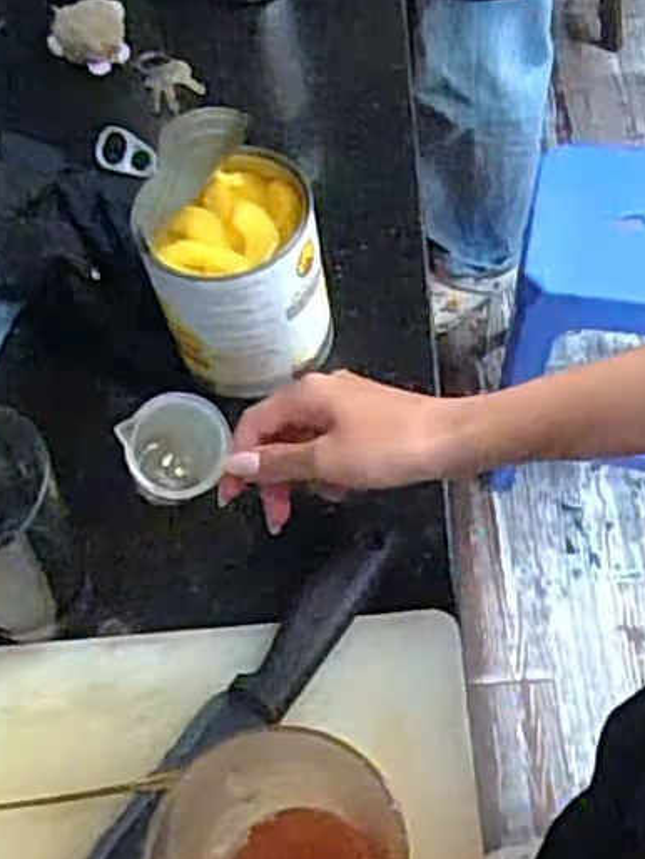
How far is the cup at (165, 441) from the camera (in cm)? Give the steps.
Edge pixels: (127, 469), (228, 423)
Physical size ≈ 5.8 cm
Size in the image = √((228 - 127)² + (469 - 423)²) = 111 px
Focal length ≈ 1020 px
Distance from the camera = focal length × physical size / size in the image = 1020 × 5.8 / 111 = 53.3 cm
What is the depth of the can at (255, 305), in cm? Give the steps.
Edge pixels: (182, 113), (287, 382)
Physical size ≈ 16.8 cm
Size in the image = √((287 - 182)² + (382 - 113)²) = 289 px
Distance from the camera = focal length × physical size / size in the image = 1020 × 16.8 / 289 = 59.3 cm
